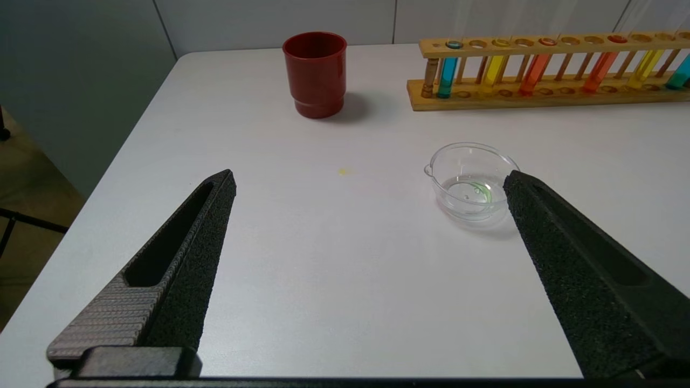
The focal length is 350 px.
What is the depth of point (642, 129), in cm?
44.9
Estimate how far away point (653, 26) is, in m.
0.626
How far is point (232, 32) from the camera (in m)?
0.625
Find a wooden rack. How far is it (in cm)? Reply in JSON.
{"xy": [559, 90], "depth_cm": 49.2}
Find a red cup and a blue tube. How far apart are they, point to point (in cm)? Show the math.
Red cup: pixel (315, 49), depth ≈ 47.9 cm
Blue tube: pixel (451, 61), depth ≈ 44.2 cm
Difference in the image plane ≈ 17.9 cm
Depth difference = 47.9 - 44.2 = 3.7 cm
Straight-line distance = sqrt(difference in the image plane^2 + depth difference^2) = sqrt(17.9^2 + 3.7^2) = 18.3 cm
